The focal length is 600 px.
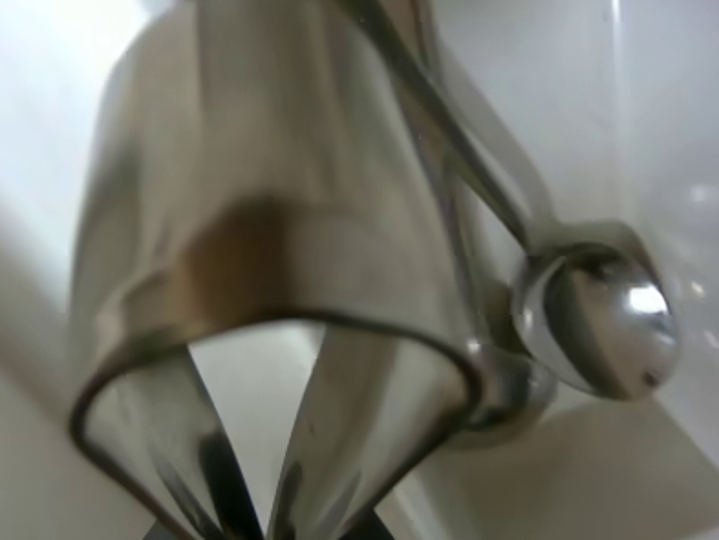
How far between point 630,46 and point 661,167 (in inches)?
1.29

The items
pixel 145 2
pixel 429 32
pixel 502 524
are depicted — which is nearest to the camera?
pixel 145 2

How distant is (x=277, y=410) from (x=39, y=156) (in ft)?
0.356

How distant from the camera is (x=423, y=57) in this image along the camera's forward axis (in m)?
0.138

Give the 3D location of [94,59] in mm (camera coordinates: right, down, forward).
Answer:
(-54, -43, 117)

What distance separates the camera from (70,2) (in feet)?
0.361

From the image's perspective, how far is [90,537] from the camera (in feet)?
0.522

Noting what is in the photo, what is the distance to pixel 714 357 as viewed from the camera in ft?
0.620

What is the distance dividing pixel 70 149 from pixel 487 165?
4.00 inches

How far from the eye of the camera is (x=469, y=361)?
0.187 m

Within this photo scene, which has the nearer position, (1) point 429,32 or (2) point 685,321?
(1) point 429,32

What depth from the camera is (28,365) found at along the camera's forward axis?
0.148 m

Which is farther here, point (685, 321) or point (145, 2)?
point (685, 321)

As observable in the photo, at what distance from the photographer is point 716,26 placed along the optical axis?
13.1 cm

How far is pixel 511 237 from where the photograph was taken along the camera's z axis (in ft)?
0.564

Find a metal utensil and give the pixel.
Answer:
(257, 238)

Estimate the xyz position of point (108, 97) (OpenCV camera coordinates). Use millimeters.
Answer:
(-53, -36, 120)

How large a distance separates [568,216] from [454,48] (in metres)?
0.062
